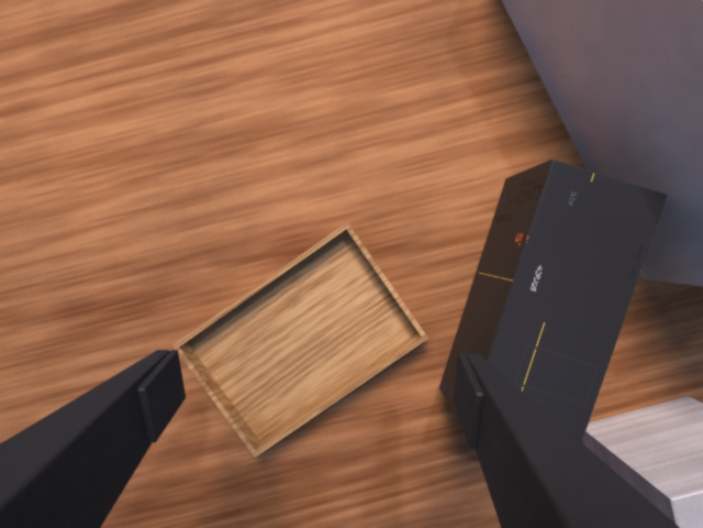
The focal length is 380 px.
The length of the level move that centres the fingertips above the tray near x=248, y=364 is 1.3 cm.
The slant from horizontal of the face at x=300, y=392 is 0 degrees.
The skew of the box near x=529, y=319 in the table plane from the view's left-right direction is 73 degrees.
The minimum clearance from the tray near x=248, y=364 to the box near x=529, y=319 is 1.4 cm.
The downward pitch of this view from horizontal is 87 degrees.
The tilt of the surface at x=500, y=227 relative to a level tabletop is 90 degrees.
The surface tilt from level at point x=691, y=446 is 90 degrees.
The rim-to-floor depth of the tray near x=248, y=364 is 0.8 cm.
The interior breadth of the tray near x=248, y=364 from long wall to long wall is 5.7 cm.
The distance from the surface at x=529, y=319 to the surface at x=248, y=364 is 11.9 cm.
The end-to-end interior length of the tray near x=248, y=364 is 8.8 cm.
